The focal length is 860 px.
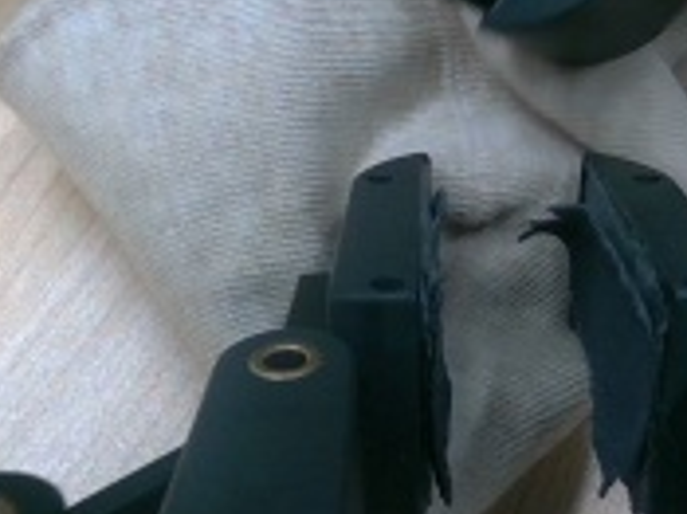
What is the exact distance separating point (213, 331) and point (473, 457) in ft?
0.110

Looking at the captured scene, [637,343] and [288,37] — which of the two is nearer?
[637,343]

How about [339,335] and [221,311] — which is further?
[221,311]

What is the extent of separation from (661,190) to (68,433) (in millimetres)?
80

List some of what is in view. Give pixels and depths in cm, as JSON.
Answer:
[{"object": "cloth", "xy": [237, 107], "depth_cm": 10.1}]

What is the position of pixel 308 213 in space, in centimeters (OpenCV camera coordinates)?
(-0.4, -0.5, 10.1)

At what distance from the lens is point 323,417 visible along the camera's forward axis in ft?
0.208

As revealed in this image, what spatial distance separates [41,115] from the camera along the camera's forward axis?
0.107m

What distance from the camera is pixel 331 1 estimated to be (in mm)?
97

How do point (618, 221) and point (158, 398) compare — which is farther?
point (158, 398)

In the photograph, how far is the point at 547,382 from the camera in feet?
0.309

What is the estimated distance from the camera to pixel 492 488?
9.9cm

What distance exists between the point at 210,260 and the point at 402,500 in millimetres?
39

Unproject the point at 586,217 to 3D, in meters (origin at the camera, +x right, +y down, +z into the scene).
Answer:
(0.027, -0.004, 0.090)

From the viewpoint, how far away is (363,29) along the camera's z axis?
0.316 ft

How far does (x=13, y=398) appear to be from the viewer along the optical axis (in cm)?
11.8

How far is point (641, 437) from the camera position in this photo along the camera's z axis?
7.3 centimetres
